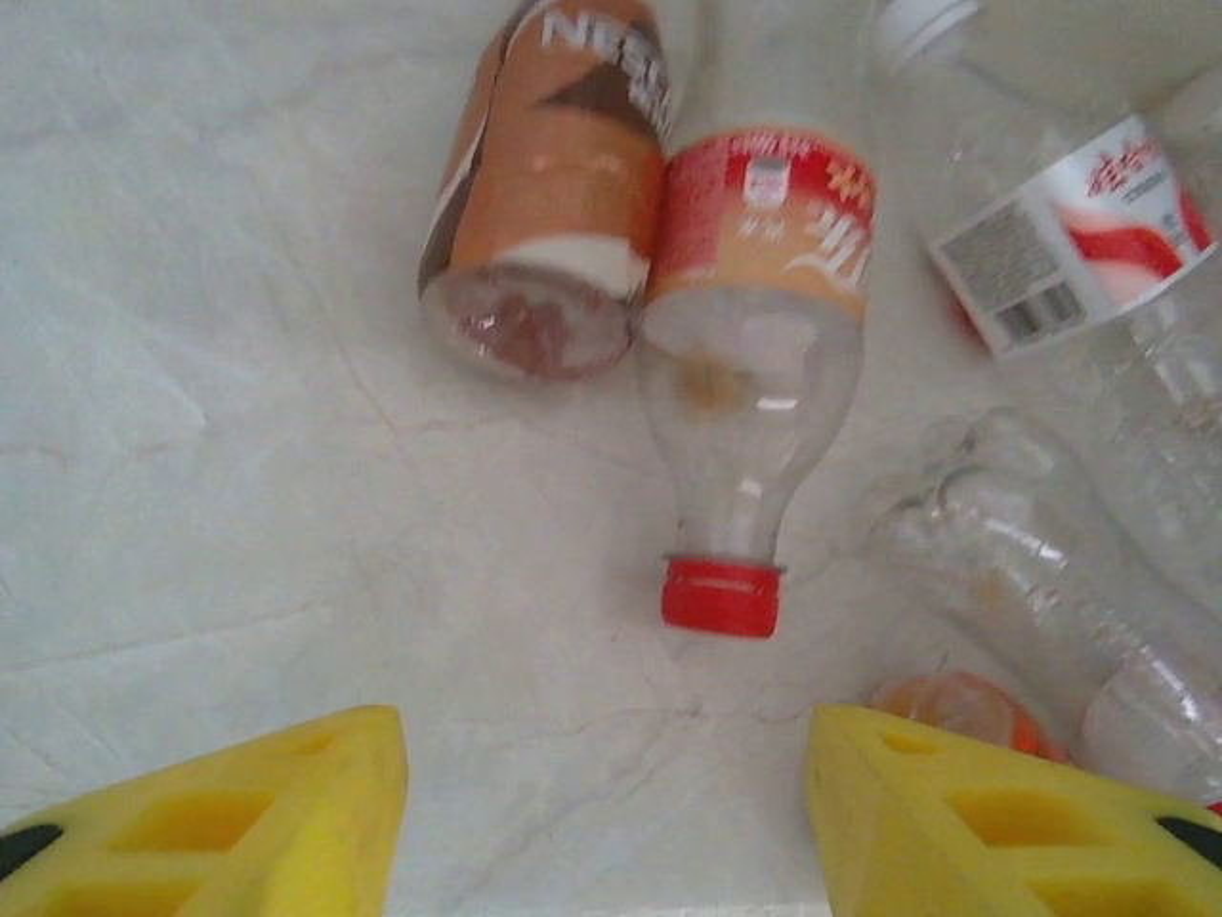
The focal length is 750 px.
need width of the red cap at pixel (715, 597)
A) 33 millimetres
B) 17 millimetres
C) 64 millimetres
=> B) 17 millimetres
So how long's the red cap at pixel (715, 597)?
A) 16 millimetres
B) 28 millimetres
=> B) 28 millimetres
